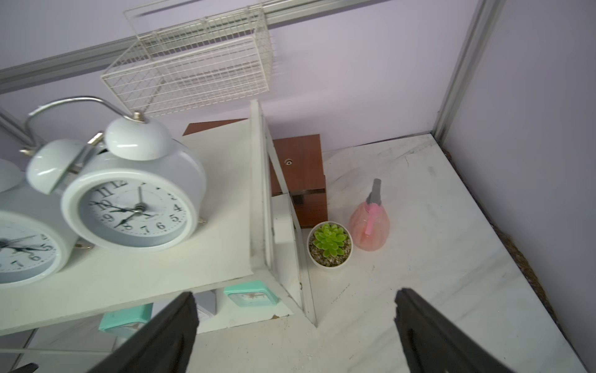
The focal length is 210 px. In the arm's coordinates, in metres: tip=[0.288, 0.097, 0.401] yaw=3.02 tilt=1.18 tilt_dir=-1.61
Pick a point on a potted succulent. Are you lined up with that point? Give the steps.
Potted succulent: at (330, 244)
Spot straight below the gripper: (337, 357)
Gap right in the image ≈ 0.010 m (as if seen from straight overhead; perspective puts the point's pixel left of the landing spot)
Gap up in the image ≈ 0.152 m
Image right, in the arm's axes = (cos(yaw), sin(yaw)) = (cos(3.02), sin(3.02)) = (-0.993, 0.121)
Image up, in the arm's axes = (-sin(yaw), cos(yaw)) = (-0.121, -0.993)
Move = gap right × image right + gap up × image up = 0.010 × (-0.993, 0.121) + 0.152 × (-0.121, -0.993) = (-0.028, -0.150) m
New position = tip + move = (0.288, 0.097) + (-0.028, -0.150) = (0.260, -0.053) m
Length of the move = √((-0.028)² + (-0.150)²) = 0.153 m
Lined up (within 0.02 m)? 0.153 ≥ 0.02, so no
